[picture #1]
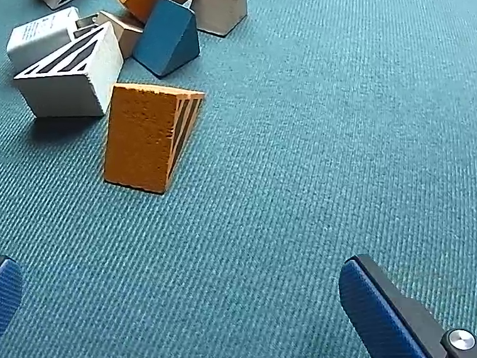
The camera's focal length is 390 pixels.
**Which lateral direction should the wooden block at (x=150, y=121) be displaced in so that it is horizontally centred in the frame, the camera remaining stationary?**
Right.

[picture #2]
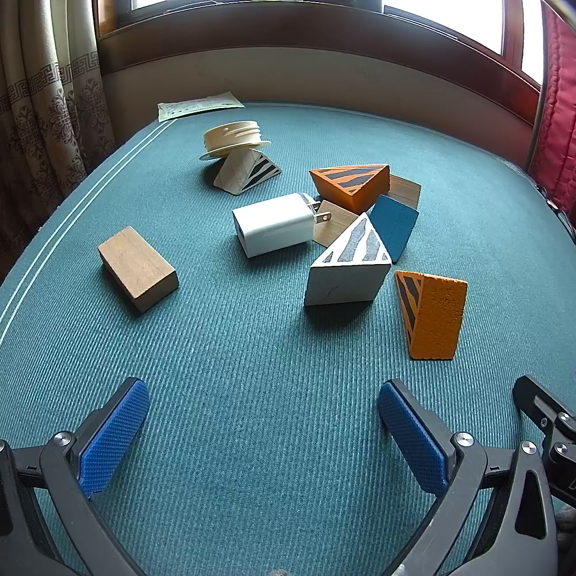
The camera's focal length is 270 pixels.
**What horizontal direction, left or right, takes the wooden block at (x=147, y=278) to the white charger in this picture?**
Right.

